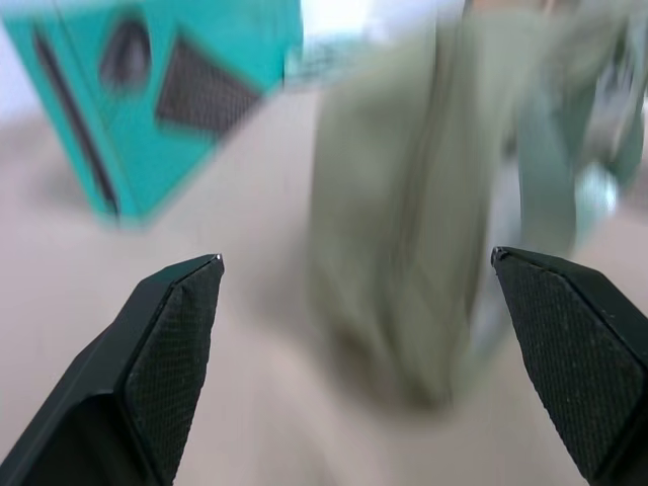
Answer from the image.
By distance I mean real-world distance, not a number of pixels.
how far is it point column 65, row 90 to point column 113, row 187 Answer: Roughly 3.0 inches.
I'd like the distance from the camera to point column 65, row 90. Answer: 10.6 inches, roughly.
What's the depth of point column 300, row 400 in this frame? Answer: The camera is 7.4 inches from point column 300, row 400.
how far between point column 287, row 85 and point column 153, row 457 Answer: roughly 23.7 inches
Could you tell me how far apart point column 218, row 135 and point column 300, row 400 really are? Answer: roughly 12.7 inches
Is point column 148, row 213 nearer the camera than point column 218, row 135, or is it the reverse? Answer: Point column 148, row 213, it seems.
